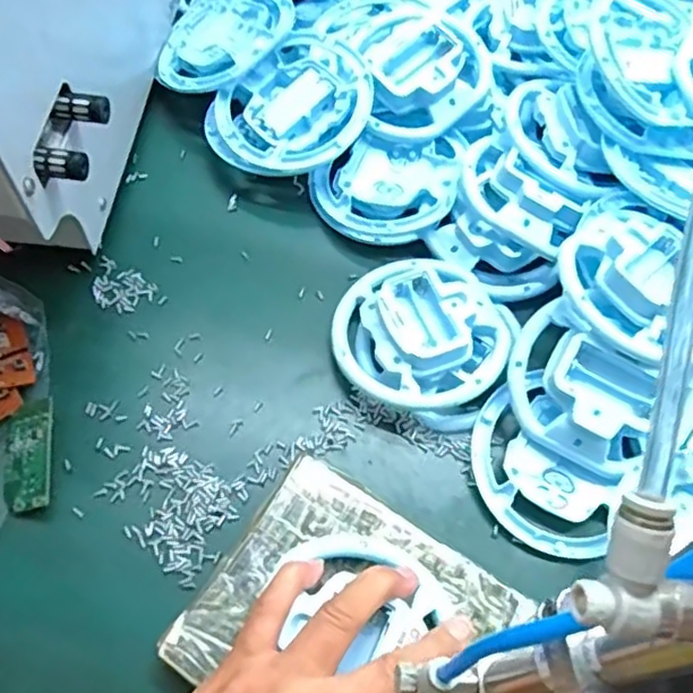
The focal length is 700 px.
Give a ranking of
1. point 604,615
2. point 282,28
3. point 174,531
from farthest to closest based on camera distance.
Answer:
1. point 282,28
2. point 174,531
3. point 604,615

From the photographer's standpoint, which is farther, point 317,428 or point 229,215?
point 229,215

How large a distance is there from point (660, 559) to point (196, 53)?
1.633ft

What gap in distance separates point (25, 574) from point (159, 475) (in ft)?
0.266

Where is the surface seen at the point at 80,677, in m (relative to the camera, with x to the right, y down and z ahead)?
(-0.128, 0.159, 0.336)

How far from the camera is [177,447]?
393 millimetres

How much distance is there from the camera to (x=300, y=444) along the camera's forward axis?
396 mm

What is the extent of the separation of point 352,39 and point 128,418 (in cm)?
31.0

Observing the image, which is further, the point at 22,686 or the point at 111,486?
the point at 111,486

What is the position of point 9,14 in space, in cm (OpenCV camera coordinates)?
(-15.0, -14.8, 31.2)

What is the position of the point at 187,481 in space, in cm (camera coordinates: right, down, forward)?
(-8.7, 7.4, 38.5)

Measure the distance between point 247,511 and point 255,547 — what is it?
0.112 ft

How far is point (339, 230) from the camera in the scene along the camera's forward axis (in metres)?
0.473

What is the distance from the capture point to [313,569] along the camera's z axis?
32.3 centimetres

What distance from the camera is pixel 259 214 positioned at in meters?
0.478

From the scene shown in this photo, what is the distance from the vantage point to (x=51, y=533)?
368 millimetres

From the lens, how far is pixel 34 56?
0.336m

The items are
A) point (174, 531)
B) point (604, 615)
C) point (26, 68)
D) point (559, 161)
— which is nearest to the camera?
point (604, 615)

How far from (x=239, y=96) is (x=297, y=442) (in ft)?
0.812

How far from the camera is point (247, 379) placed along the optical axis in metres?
0.417

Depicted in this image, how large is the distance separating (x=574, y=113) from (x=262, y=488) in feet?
0.987

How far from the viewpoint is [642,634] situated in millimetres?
103
